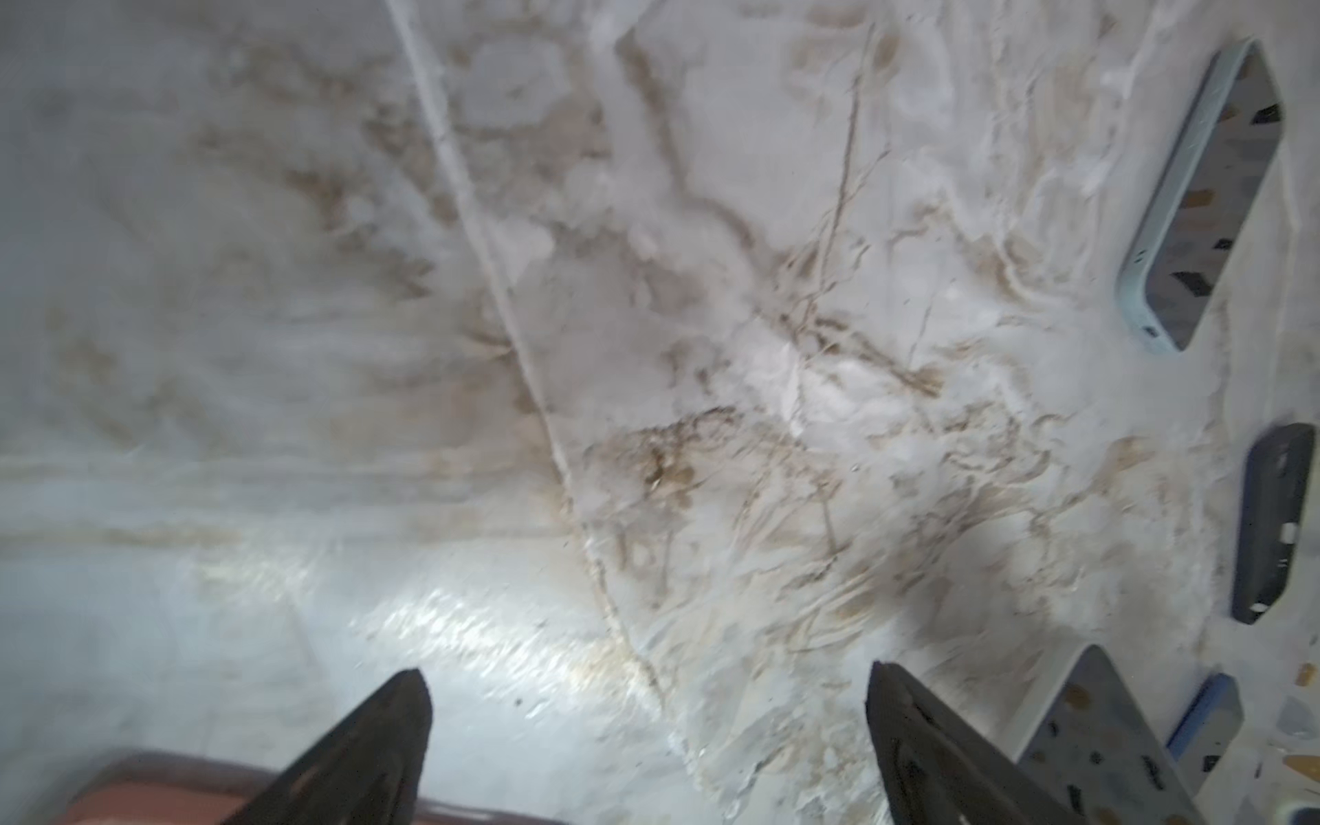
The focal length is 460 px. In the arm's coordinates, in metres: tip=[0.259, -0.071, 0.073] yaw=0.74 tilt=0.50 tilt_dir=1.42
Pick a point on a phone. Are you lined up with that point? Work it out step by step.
Phone: pixel (1157, 296)
Where the gripper would land: (566, 565)
Error right in the image ≈ 0.319 m
Error up in the image ≈ 0.092 m
Image right, in the arm's axes = (cos(yaw), sin(yaw)) = (cos(0.74), sin(0.74)) = (0.738, 0.674)
Image up, in the arm's axes = (-sin(yaw), cos(yaw)) = (-0.674, 0.738)
Move = error right × image right + error up × image up = 0.319 × (0.738, 0.674) + 0.092 × (-0.674, 0.738) = (0.173, 0.283) m
Goal = tip + move = (0.259, -0.071) + (0.173, 0.283) = (0.432, 0.212) m
Length of the move = √(0.173² + 0.283²) = 0.332 m
Lined up (within 0.02 m)? 0.332 ≥ 0.02, so no
